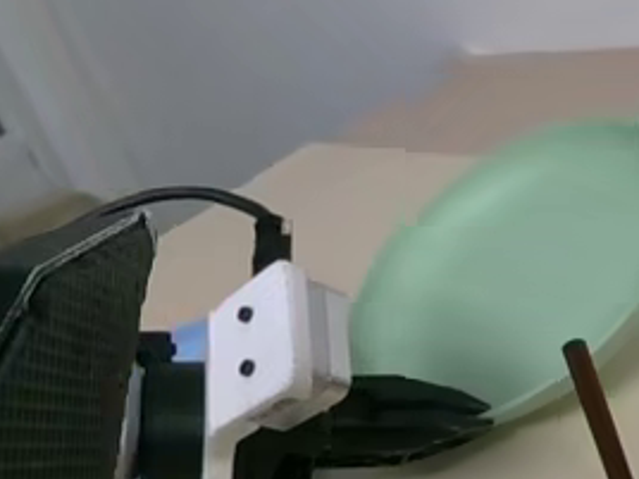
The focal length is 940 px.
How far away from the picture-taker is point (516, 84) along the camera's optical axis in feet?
2.68

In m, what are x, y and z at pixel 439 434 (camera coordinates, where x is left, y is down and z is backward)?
(-0.049, 0.079, -0.384)

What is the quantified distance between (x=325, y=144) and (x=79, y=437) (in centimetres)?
79.8

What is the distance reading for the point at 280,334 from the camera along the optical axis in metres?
0.32

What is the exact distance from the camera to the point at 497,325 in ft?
1.53

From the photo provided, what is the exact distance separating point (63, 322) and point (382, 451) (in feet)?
1.03

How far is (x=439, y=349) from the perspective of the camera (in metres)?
0.47

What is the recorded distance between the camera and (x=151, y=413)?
13.63 inches

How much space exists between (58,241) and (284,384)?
8.94 inches

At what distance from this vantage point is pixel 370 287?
1.733 feet

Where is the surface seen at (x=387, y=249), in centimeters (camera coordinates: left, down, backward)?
(-4.0, 0.5, -55.0)

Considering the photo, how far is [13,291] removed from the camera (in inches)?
2.94

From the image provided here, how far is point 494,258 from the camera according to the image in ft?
1.71

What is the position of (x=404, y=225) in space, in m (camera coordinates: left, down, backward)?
(-0.051, -0.009, -0.559)

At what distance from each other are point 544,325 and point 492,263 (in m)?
0.07

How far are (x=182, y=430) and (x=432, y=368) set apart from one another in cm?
15.6

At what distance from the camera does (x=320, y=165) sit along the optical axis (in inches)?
32.73

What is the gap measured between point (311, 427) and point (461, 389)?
108 mm
